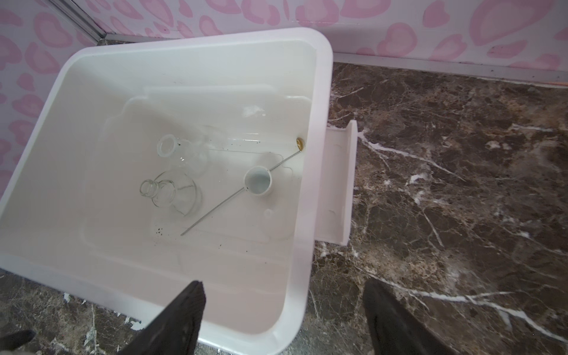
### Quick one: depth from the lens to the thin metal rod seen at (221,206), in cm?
33.6 cm

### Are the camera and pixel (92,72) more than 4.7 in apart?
Yes

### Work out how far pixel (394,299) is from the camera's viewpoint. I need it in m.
0.078 m

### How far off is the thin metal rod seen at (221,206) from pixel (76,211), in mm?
178 mm

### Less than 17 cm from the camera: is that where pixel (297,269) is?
Yes

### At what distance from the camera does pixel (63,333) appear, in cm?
34.8 cm

